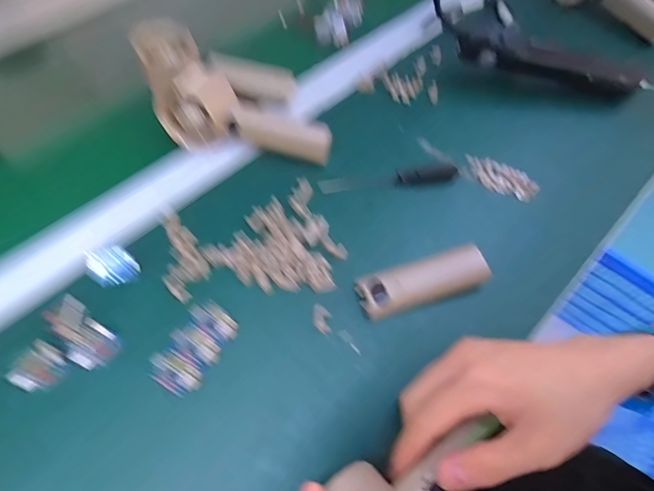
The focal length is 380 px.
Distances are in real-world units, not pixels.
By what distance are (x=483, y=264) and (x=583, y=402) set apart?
0.400 feet

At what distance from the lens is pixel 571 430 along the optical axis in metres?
0.208

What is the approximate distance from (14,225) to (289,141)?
1425 mm

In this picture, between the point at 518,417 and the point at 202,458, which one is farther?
the point at 202,458

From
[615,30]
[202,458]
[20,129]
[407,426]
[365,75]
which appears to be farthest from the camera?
[20,129]

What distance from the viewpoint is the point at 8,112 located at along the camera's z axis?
122.2 centimetres

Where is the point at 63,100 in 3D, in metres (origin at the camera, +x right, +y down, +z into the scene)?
(-0.894, -0.495, 1.287)

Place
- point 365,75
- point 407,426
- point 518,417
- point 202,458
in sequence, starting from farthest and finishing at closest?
point 365,75, point 202,458, point 407,426, point 518,417

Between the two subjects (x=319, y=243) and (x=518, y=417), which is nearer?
(x=518, y=417)

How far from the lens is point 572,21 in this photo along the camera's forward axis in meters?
0.522

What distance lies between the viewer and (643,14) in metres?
0.482

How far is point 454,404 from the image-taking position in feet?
0.739

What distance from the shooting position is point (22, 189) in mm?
1318

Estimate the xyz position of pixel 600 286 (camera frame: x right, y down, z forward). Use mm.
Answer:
(619, 92, 858)

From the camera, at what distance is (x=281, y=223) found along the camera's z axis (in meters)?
0.337

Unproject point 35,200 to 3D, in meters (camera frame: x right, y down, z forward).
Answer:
(-1.037, -0.160, 1.348)

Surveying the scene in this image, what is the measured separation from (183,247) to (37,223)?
55.09 inches

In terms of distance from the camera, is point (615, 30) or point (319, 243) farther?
point (615, 30)

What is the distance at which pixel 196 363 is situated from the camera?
0.933ft

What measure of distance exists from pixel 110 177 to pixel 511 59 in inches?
57.90

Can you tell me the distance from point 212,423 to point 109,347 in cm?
11.1

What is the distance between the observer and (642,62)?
50.9 centimetres

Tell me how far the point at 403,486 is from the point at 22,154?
1585mm
